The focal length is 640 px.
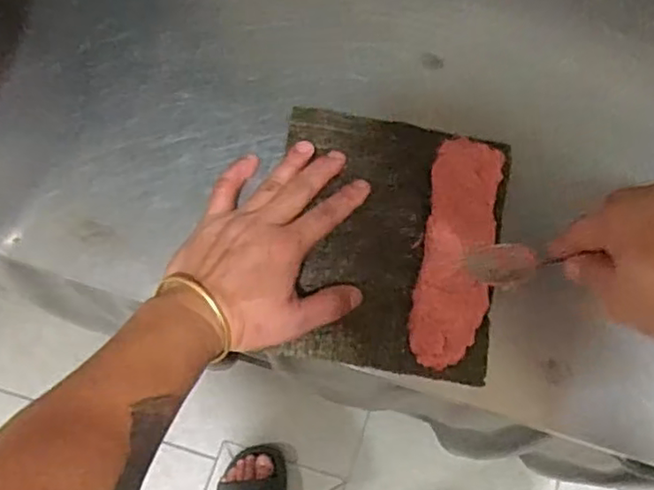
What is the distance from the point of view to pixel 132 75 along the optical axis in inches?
22.10

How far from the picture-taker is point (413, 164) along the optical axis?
20.27 inches

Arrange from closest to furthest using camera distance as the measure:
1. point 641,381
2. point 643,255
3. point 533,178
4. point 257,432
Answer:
point 643,255 → point 641,381 → point 533,178 → point 257,432

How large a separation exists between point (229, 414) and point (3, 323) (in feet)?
1.67

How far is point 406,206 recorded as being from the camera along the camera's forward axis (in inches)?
19.95

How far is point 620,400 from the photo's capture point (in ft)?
1.54

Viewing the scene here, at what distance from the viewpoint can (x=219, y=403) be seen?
125.2 cm

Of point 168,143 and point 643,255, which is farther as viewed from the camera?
point 168,143

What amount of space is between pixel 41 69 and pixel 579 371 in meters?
0.51

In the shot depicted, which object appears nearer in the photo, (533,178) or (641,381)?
(641,381)

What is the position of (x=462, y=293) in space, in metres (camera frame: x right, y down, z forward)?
(0.104, 0.037, 0.477)

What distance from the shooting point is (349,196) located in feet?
1.65

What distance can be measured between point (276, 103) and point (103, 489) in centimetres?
33.6

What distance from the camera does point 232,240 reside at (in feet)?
1.53

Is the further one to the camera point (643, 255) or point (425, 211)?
point (425, 211)

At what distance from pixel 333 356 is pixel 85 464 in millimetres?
208

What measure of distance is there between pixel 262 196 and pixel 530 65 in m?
0.26

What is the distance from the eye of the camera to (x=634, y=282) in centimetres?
33.8

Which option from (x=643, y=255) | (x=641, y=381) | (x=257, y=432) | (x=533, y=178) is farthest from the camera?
(x=257, y=432)

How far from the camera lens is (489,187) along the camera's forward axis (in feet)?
1.65

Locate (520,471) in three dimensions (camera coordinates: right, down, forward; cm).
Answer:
(36.7, 43.1, 118.1)

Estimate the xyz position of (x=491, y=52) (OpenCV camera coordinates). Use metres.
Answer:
(0.145, -0.170, 0.549)

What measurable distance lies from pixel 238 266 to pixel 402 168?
0.16 m
